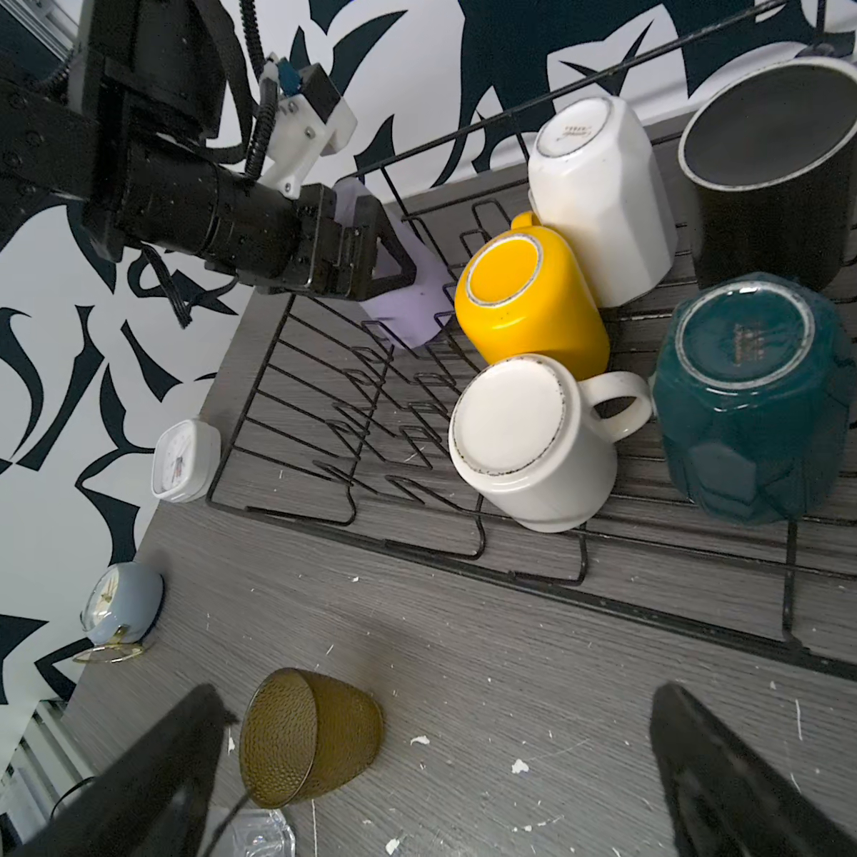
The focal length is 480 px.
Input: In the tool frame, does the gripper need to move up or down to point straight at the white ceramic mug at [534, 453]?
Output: down
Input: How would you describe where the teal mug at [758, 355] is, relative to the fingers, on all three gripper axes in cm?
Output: 12.6 cm right, 2.9 cm up, 11.5 cm forward
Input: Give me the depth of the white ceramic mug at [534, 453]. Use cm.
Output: 25.4 cm
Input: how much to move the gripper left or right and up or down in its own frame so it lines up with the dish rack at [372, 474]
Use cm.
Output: 6.0 cm left, 15.5 cm down
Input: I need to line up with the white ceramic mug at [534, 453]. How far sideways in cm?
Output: 5.3 cm right
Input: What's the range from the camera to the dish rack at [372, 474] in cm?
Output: 46.5 cm
